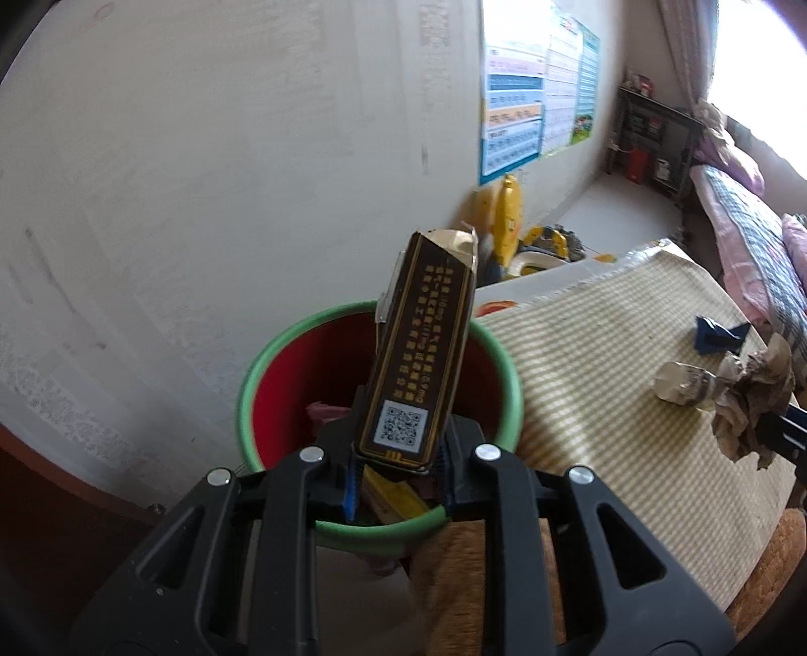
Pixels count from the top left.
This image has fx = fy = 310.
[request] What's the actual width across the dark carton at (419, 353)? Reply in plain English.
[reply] A gripper closing on the dark carton at (419, 353) needs an opening of about 2.5cm.
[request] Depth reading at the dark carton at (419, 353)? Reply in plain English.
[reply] The camera's distance to the dark carton at (419, 353) comes out to 8.5cm.
